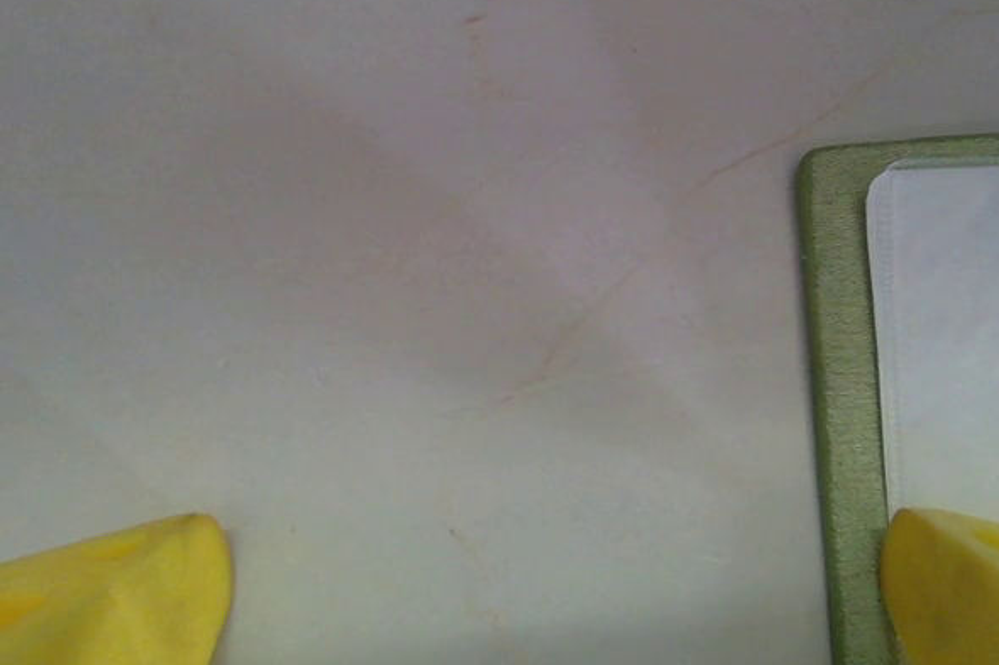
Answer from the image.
The forward offset of the card holder at pixel (830, 401) from the gripper's fingertips along the gripper's pointing direction is 1.5cm.
For a straight-on approach to the card holder at pixel (830, 401), shift the end effector 4.2cm to the right and 1.4cm up.
